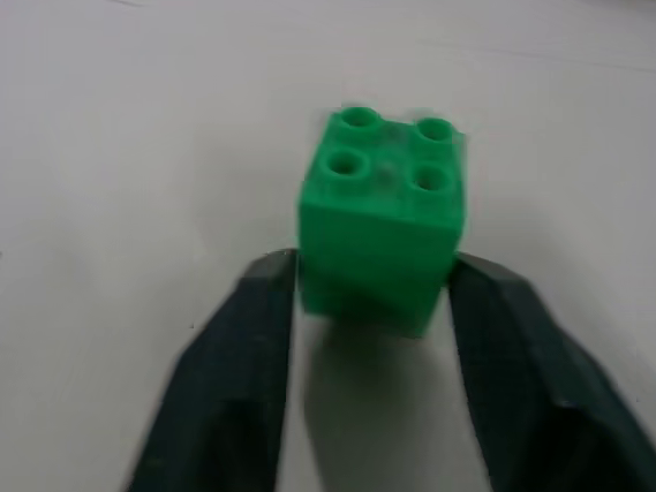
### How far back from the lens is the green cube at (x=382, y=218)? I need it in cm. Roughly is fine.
9 centimetres

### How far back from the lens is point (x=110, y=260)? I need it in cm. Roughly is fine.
12 centimetres

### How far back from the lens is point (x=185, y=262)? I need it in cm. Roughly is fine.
12 centimetres

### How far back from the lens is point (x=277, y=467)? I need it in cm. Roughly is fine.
8 centimetres

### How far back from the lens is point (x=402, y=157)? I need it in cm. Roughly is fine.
10 centimetres

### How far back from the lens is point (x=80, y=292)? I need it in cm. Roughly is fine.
12 centimetres

